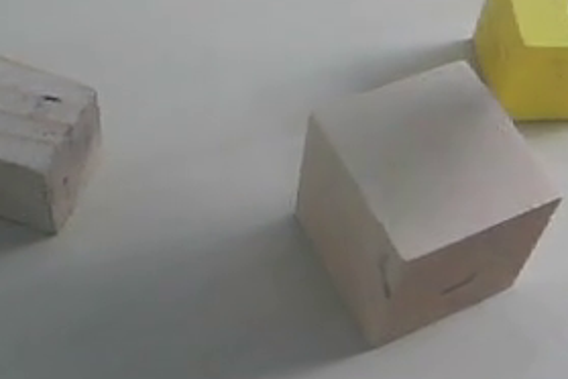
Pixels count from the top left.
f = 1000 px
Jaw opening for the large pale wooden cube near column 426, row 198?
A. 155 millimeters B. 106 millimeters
B.
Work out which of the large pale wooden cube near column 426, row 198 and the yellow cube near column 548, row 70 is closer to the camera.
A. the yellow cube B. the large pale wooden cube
B.
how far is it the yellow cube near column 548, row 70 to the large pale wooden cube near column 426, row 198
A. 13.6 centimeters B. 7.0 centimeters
A.
